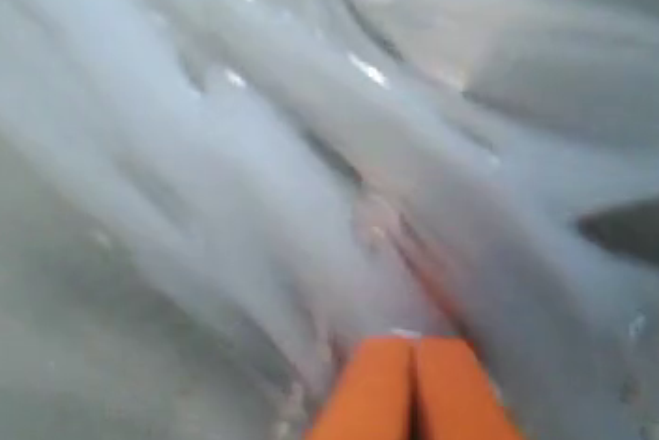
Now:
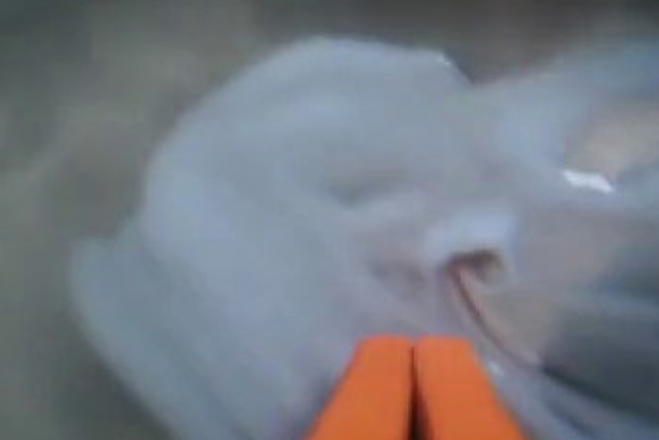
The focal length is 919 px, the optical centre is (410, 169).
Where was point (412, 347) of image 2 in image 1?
moved
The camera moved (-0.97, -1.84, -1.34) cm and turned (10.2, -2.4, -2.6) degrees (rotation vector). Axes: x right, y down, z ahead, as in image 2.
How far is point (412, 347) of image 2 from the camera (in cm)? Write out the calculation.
In image 1: it moved, so can't triangulate
Depth ≈ 11.2 cm
